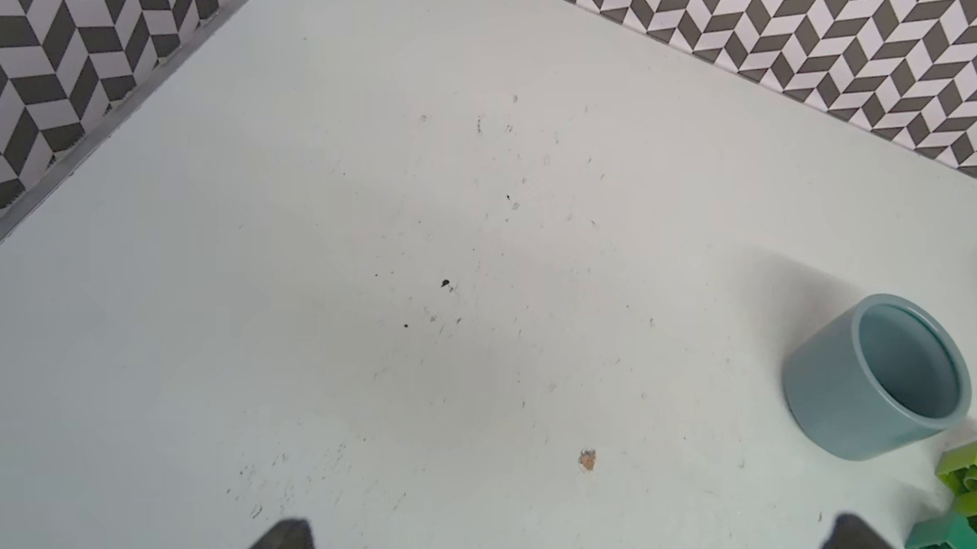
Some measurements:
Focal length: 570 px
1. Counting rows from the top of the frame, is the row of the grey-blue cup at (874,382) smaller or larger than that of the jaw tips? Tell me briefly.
The row number is smaller for the grey-blue cup at (874,382).
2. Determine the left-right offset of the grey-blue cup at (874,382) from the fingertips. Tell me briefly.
Close to 18 centimetres to the right.
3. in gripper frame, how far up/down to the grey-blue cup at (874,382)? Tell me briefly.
Go 13 centimetres down.
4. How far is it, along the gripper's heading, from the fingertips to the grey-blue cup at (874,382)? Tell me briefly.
The grey-blue cup at (874,382): 17 centimetres.
